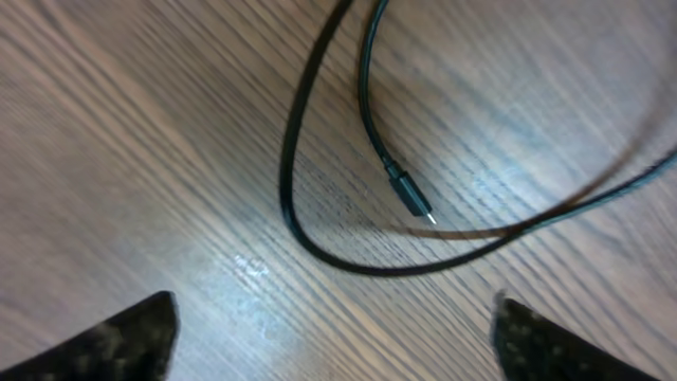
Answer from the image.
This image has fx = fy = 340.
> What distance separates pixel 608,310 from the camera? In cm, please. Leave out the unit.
17.6
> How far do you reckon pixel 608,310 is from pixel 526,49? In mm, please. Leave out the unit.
139
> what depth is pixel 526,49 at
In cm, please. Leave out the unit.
14.7
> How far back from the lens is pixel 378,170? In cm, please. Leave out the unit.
16.8
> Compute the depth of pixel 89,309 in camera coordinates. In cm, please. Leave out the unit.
21.0
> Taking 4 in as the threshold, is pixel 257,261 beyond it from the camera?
yes
